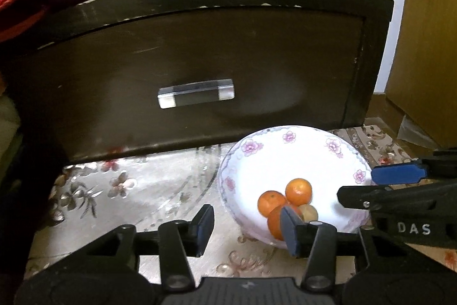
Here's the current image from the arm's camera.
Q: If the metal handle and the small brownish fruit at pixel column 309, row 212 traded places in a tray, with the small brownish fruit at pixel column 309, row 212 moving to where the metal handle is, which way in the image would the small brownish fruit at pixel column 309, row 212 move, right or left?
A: left
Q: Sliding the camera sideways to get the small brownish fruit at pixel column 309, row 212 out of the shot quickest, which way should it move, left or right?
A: left
